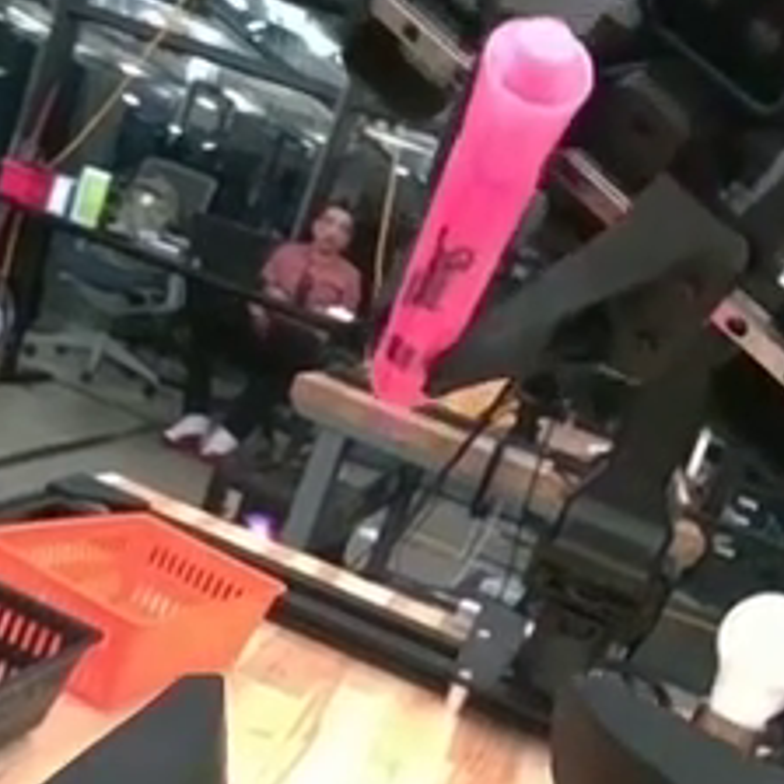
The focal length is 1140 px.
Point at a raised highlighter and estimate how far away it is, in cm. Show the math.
Location: (474, 194)
Edge pixels: (431, 197), (520, 228)
Apparent size = sqrt((520 - 431)^2 + (228 - 197)^2) = 94 px
Actual size: about 1.8 cm
Depth = focal length * actual size / apparent size = 1140 * 1.8 / 94 = 21.8 cm
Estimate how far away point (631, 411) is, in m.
0.69
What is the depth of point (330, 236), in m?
4.65
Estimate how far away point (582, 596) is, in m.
0.73
